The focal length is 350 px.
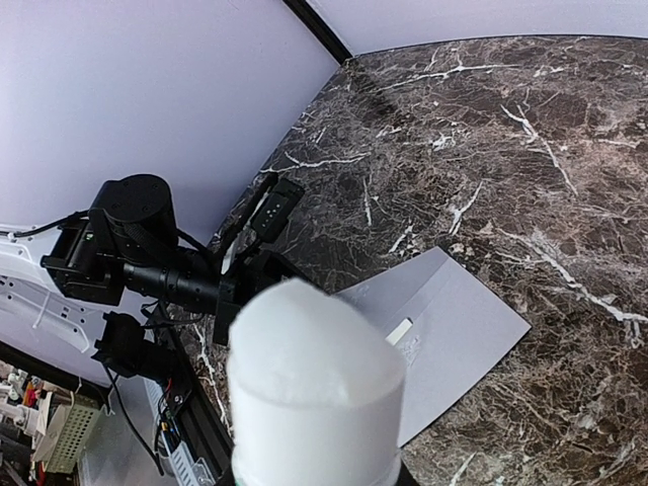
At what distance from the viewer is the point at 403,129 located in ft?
1.553

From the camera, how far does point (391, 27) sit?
606 millimetres

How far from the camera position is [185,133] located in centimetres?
63.7

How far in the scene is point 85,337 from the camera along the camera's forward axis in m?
0.410

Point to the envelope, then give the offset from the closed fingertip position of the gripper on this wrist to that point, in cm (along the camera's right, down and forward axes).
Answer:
[457,324], offset (12.5, 1.9, 19.0)

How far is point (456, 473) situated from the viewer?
0.213m

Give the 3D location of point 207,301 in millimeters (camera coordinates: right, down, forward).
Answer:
(-96, 51, 296)

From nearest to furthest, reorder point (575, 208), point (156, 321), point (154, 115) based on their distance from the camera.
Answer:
point (575, 208), point (154, 115), point (156, 321)

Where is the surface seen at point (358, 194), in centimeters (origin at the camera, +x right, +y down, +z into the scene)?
(6.0, -6.6, 46.2)

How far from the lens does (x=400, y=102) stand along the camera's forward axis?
1.682 feet

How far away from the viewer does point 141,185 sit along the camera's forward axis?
0.258 m

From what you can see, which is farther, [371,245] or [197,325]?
[197,325]

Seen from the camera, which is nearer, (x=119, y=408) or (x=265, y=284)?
(x=265, y=284)

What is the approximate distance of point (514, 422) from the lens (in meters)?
0.208

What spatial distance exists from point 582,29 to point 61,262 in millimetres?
718

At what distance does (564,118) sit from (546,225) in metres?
0.142

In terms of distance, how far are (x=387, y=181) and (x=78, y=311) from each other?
1.548 feet

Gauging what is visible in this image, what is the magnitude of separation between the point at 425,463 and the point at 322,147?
503 mm
